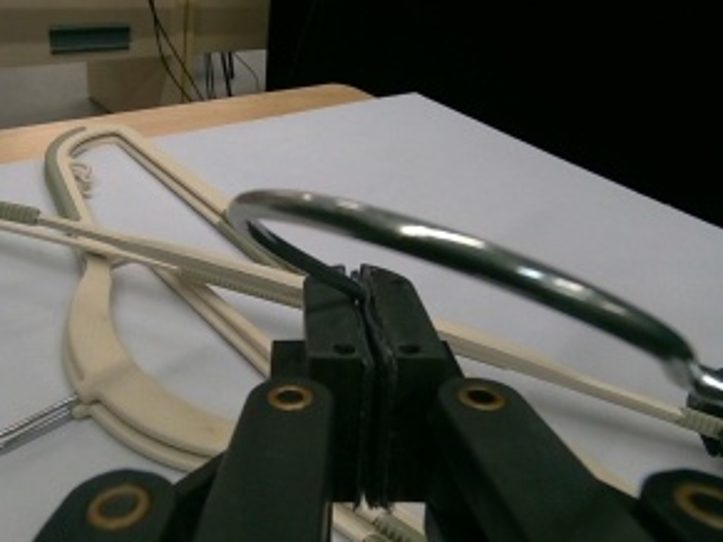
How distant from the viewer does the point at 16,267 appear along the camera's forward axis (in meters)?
0.235

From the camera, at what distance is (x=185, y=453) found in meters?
0.178

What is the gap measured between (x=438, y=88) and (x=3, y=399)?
1.117 m

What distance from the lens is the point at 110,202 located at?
296mm

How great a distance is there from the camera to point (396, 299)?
102 millimetres

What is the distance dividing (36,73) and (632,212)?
2205mm

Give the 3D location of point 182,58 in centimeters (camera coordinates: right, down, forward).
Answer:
(-51.4, -61.0, 150.2)

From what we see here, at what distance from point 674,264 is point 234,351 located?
12.31 inches

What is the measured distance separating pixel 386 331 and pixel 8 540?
138mm

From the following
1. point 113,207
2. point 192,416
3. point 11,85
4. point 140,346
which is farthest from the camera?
point 11,85

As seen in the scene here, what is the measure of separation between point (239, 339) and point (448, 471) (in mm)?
168

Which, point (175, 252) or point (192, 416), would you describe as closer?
point (192, 416)

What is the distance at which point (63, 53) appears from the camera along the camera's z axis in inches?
49.41

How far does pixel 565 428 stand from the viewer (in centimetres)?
23.9

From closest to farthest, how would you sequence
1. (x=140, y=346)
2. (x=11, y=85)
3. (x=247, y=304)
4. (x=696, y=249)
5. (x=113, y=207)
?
(x=140, y=346) < (x=247, y=304) < (x=113, y=207) < (x=696, y=249) < (x=11, y=85)

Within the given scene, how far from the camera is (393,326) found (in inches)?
3.54

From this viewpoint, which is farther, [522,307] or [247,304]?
[522,307]

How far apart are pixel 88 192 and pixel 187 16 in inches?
53.70

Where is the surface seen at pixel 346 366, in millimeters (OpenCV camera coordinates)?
(-3, 15, 83)

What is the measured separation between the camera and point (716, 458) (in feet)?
0.807

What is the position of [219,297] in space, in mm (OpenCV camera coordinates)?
(-68, 12, 251)

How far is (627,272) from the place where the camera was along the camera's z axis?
1.202 ft

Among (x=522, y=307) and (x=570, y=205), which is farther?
(x=570, y=205)
